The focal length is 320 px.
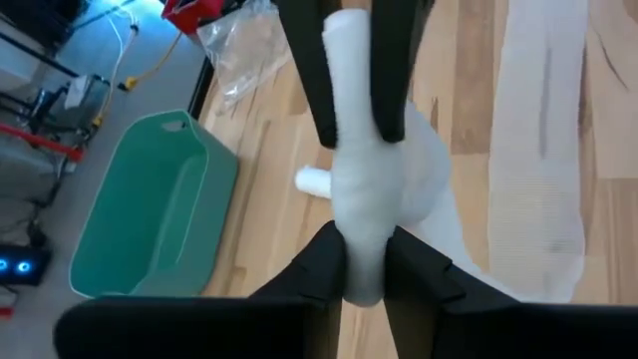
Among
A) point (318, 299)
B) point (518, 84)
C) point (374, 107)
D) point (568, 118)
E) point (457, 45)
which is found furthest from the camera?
point (457, 45)

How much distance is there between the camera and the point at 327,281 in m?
0.07

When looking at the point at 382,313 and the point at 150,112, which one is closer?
the point at 382,313

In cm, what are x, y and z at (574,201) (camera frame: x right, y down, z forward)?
(23.6, 1.8, 29.8)

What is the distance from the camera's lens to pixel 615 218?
11.00 inches

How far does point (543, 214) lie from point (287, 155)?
0.34 m

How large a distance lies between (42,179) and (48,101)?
86.4 cm

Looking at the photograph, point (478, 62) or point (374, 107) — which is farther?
point (478, 62)

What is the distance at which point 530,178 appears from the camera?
0.32 meters

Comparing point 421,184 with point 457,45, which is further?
point 457,45

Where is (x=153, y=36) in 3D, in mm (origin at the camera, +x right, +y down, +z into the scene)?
(-1473, -1275, 2783)

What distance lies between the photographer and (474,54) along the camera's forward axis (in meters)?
0.41

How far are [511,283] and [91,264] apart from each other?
55.1 centimetres

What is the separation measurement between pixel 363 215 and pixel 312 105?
3.2 centimetres

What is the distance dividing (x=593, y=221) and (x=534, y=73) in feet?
0.58

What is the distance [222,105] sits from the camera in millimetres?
638

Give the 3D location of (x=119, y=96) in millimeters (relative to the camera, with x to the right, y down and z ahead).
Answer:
(-1702, -726, 2680)

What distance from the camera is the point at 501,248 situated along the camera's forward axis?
1.029ft

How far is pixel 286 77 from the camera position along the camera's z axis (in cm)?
57.5

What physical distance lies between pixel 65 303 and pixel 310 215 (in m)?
2.28

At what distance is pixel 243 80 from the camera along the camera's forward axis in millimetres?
625

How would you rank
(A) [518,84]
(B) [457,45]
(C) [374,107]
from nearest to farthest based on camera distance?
(C) [374,107], (A) [518,84], (B) [457,45]

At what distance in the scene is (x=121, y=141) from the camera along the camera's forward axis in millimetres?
529
